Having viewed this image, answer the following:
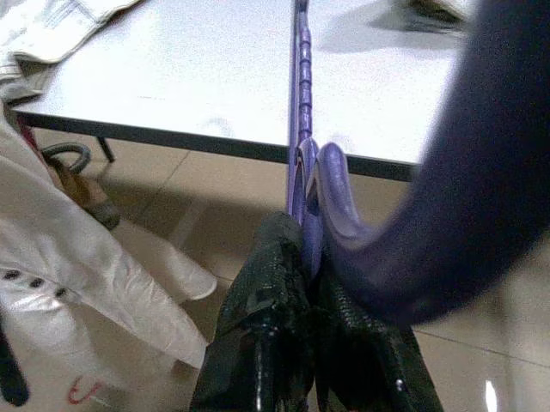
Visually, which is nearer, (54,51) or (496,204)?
(496,204)

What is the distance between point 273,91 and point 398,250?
0.840 feet

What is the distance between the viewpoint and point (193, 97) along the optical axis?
0.301m

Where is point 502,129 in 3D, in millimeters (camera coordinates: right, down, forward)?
(31, -10, 47)

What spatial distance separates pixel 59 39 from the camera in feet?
1.283

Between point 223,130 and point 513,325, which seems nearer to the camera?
point 223,130

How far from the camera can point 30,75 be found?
1.112 feet

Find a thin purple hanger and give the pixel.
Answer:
(300, 130)

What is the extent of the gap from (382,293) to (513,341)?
95.6 cm

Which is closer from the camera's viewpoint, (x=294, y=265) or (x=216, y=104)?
(x=294, y=265)

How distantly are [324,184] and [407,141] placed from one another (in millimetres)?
189

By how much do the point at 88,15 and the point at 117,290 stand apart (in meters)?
0.342

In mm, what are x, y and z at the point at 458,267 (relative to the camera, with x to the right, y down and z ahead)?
(29, 10, 54)

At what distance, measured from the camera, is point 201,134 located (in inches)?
10.40

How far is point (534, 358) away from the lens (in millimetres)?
774

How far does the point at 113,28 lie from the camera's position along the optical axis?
43.3cm

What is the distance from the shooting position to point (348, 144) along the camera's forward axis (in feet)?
0.789

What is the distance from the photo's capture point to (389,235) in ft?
0.212
